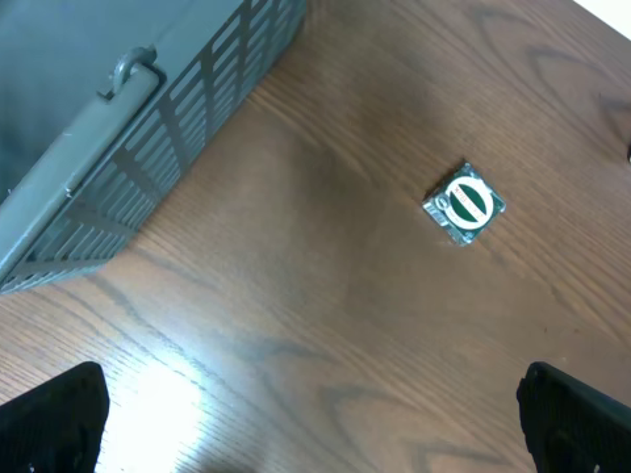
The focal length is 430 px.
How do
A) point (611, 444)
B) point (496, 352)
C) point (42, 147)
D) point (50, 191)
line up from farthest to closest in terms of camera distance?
point (496, 352)
point (42, 147)
point (50, 191)
point (611, 444)

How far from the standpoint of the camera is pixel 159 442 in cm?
40.5

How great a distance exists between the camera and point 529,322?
1.571 ft

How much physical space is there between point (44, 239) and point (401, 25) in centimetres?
44.9

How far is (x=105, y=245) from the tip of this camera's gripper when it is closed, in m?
0.30

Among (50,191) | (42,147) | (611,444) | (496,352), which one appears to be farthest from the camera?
(496,352)

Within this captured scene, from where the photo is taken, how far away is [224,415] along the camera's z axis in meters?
0.42

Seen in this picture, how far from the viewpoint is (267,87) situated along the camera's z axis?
18.26 inches

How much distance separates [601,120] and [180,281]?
1.747 feet

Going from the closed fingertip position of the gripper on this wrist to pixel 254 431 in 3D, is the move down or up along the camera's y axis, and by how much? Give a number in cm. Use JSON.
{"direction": "down", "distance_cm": 15.9}

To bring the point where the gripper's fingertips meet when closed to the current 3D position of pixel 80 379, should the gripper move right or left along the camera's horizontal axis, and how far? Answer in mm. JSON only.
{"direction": "left", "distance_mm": 46}

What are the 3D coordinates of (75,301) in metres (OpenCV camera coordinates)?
(-0.232, 0.063, 0.407)

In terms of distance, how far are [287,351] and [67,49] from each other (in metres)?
0.38

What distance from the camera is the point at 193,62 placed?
20.5cm

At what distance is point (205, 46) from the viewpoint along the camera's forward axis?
207 mm

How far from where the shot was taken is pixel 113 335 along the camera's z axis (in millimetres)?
409

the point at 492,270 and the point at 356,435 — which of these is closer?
the point at 356,435

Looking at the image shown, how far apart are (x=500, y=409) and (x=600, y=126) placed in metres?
0.36

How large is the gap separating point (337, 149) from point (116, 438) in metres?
0.36

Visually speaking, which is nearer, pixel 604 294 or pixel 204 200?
pixel 204 200

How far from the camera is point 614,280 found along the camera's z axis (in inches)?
19.77

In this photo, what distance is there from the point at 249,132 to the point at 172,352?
0.785 feet

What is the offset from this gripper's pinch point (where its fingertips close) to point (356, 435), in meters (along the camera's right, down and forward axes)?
(0.045, 0.169, 0.339)

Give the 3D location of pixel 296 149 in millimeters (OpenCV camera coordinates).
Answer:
(-21, -94, 460)

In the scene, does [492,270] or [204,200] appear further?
[492,270]

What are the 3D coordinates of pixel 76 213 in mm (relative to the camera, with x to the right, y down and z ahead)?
(-127, -12, 223)

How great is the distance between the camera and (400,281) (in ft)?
1.51
